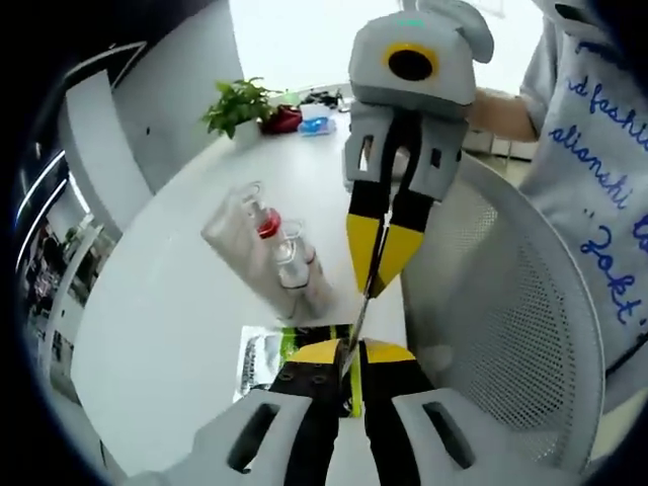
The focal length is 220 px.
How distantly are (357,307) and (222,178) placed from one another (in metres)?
0.684

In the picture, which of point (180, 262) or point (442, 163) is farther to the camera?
point (180, 262)

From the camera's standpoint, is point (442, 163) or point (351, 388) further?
point (351, 388)

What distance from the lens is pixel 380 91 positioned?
0.333 ft

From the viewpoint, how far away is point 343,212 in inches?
16.00

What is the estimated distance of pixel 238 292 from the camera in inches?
12.26

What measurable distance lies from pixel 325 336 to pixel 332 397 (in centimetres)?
19.5

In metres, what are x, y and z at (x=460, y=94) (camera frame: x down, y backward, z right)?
(-0.085, -0.082, 0.063)

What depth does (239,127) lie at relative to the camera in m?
0.762

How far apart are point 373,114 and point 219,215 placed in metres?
0.129

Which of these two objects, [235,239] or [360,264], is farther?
[235,239]

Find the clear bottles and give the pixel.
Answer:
[268,240]

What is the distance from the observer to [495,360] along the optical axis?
14.6 centimetres

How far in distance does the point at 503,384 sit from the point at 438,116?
0.730 ft

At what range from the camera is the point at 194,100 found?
156.4cm

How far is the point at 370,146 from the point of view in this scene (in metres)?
0.127

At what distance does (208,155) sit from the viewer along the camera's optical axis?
997 mm

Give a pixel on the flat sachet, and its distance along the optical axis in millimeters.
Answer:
(265, 356), 235 millimeters

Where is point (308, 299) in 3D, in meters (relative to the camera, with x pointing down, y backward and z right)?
(0.053, -0.225, -0.039)
